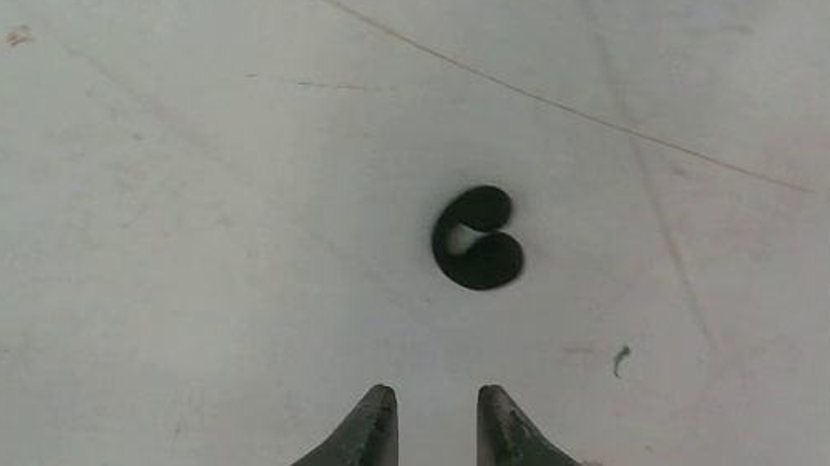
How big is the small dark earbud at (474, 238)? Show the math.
True size ~ 2.5 cm
Edge pixels: (464, 193), (486, 288)
Apparent size = sqrt((486 - 464)**2 + (288 - 193)**2) = 98 px
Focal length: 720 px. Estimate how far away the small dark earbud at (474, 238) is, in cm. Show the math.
Depth = focal length * true size / apparent size = 720 * 2.5 / 98 = 18.4 cm
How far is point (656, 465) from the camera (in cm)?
27.2
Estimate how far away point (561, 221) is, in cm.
19.4
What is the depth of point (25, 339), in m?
0.159
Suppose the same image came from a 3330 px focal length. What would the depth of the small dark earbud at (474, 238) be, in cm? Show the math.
Depth = focal length * true size / apparent size = 3330 * 2.5 / 98 = 84.9 cm
